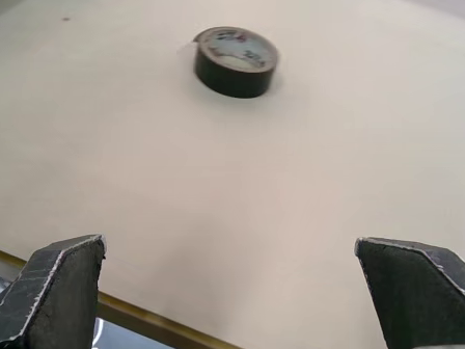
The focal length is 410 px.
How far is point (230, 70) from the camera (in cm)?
23.7
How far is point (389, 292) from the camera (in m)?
0.090
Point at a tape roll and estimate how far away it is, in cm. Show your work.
Pixel: (236, 59)
Edges: (195, 61), (276, 64)
Apparent size = sqrt((276 - 195)^2 + (64 - 61)^2) = 81 px
Physical size ≈ 4.9 cm
Depth = focal length * physical size / apparent size = 410 * 4.9 / 81 = 24.8 cm
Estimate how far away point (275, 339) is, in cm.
15.3
